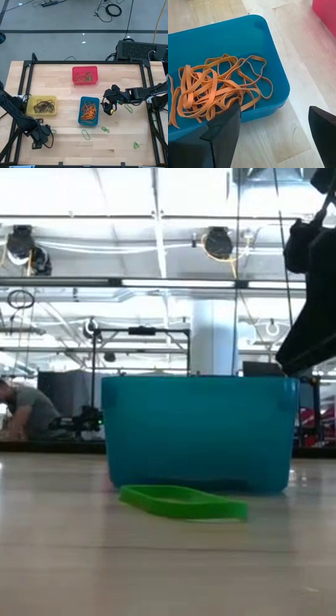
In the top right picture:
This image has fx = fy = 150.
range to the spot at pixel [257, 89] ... 7.8in
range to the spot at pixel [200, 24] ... 11.6in
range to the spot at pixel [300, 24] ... 10.5in
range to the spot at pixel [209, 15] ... 11.9in
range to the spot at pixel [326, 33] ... 9.9in
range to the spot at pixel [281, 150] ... 7.4in
